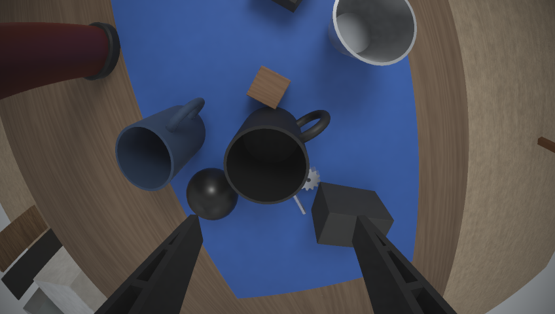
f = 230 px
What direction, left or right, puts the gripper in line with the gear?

right

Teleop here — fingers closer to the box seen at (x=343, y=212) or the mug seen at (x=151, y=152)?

box

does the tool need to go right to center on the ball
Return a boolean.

False

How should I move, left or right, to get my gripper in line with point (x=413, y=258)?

right

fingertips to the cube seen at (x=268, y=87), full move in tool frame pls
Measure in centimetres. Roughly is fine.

left 1, up 6 and forward 17

